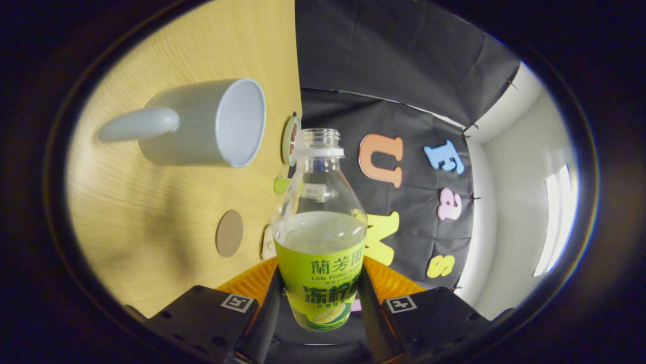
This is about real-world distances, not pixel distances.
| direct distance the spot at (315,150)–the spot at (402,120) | 1107 millimetres |
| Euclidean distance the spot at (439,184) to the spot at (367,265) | 1131 millimetres |
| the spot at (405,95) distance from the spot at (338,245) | 1209 millimetres |
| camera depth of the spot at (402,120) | 969 millimetres |
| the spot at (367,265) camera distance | 110 millimetres |
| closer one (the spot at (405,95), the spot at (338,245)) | The spot at (338,245) |
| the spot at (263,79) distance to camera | 333 millimetres |
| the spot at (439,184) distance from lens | 955 millimetres |
